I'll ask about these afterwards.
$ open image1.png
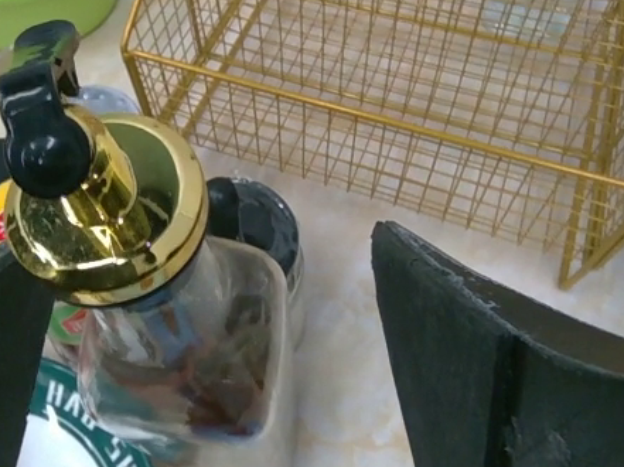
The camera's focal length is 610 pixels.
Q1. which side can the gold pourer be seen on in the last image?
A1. Left

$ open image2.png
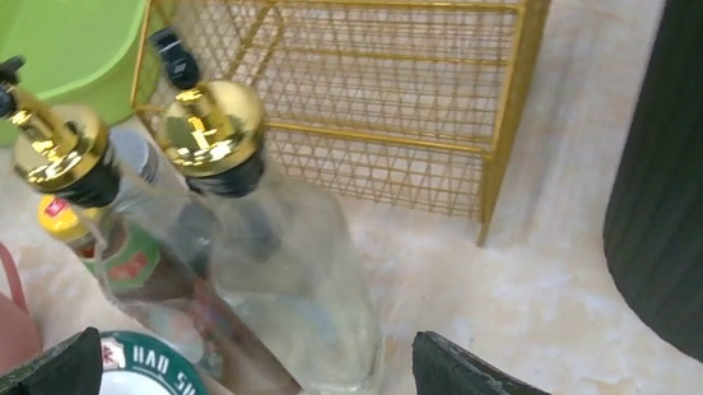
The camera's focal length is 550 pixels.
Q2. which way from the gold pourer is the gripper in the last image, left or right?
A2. Right

